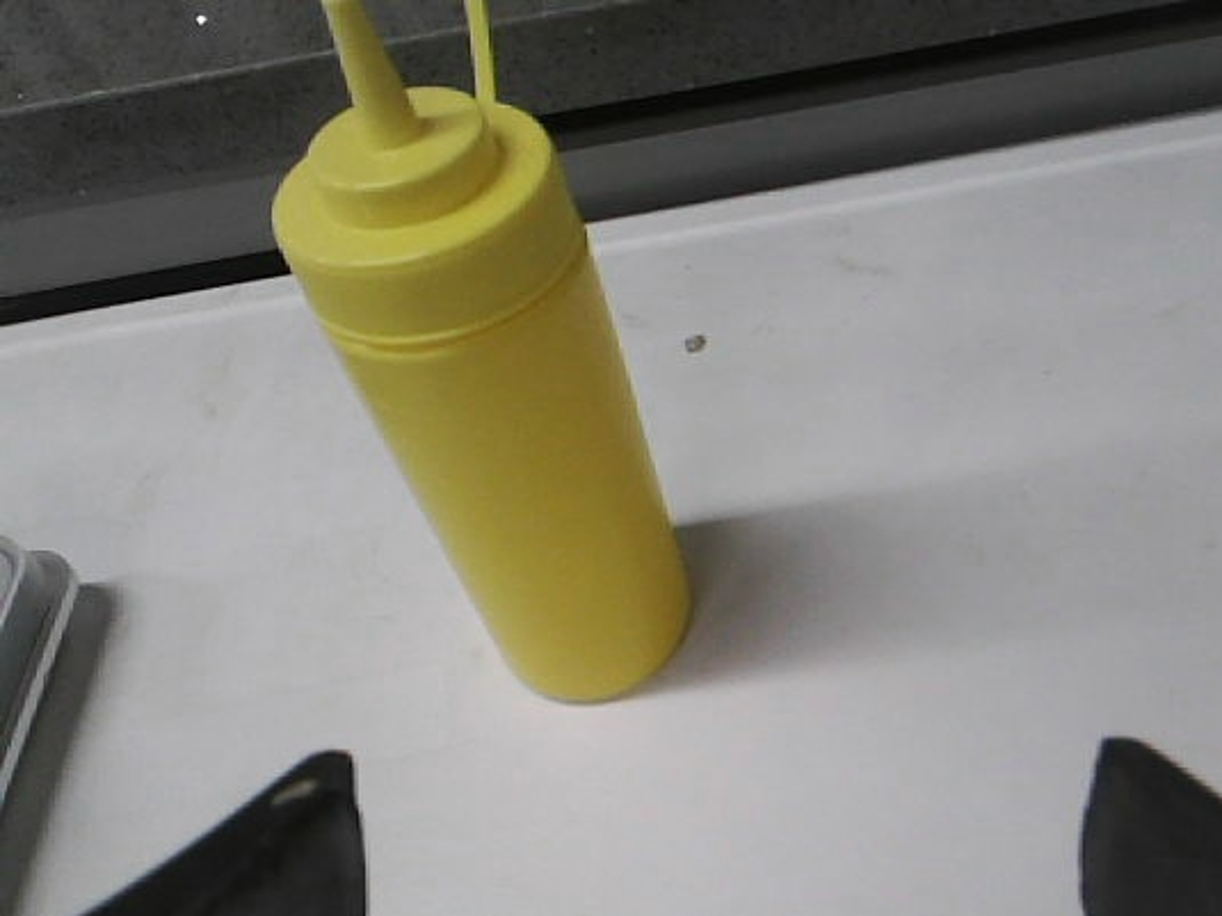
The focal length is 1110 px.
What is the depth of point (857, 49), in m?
0.440
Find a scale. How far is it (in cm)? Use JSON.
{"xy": [26, 643], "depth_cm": 36.0}
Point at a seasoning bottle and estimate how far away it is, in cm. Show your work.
Location: (492, 400)
Endpoints: (363, 398), (604, 288)
Apparent span = sqrt((604 - 363)^2 + (398 - 288)^2) = 265 px
Real span ≈ 5.7 cm
Distance = focal length * real span / apparent span = 1110 * 5.7 / 265 = 23.9 cm
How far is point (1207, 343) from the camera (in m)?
0.390
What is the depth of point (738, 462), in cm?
39.1
